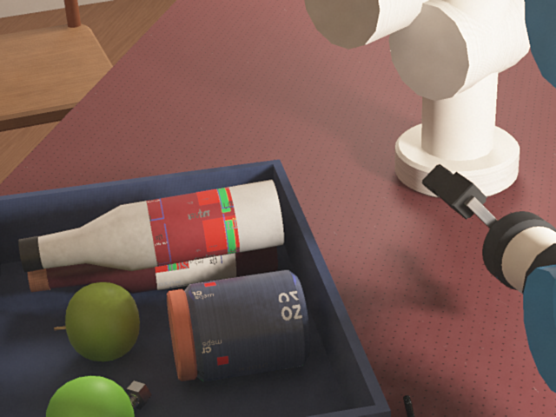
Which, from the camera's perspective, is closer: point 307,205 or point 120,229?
point 120,229

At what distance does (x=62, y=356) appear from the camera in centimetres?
97.1

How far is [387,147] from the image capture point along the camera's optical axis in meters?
1.30

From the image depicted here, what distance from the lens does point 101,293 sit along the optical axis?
934mm

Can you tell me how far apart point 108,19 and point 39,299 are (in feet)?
8.97

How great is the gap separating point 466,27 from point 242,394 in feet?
1.42

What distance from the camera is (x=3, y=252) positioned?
1.10 m

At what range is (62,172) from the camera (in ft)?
4.20

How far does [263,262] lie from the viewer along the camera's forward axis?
1039mm

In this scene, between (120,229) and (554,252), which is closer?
(554,252)

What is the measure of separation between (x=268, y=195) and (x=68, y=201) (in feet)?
0.74

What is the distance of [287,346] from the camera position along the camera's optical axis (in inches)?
35.34

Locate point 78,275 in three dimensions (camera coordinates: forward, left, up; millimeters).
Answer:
(1023, 185, -62)

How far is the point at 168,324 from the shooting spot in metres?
1.01

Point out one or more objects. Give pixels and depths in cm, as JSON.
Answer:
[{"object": "bottle", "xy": [166, 231], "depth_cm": 96.4}]

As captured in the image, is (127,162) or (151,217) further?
(127,162)

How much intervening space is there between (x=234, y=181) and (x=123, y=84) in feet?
1.44

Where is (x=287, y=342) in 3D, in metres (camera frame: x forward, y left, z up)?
(0.896, -0.008, -0.109)
